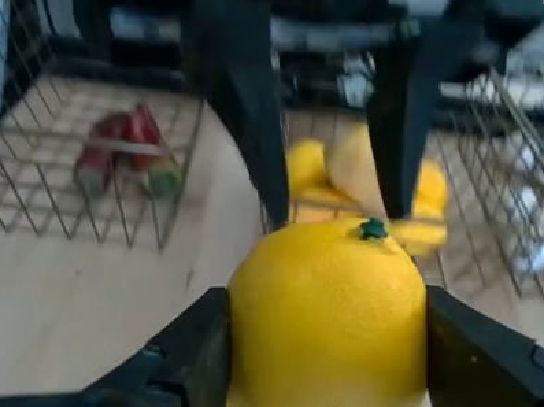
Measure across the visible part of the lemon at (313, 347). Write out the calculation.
Real span: about 4.1 cm
Edge pixels: (232, 347), (425, 347)
Apparent span = 425 - 232 = 193 px
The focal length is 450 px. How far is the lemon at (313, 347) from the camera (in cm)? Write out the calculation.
Distance = focal length * real span / apparent span = 450 * 4.1 / 193 = 9.6 cm
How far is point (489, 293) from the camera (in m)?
0.400
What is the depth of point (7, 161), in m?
0.426
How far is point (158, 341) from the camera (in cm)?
7.8
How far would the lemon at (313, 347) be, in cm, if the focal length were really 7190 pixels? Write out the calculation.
Distance = focal length * real span / apparent span = 7190 * 4.1 / 193 = 152.7 cm
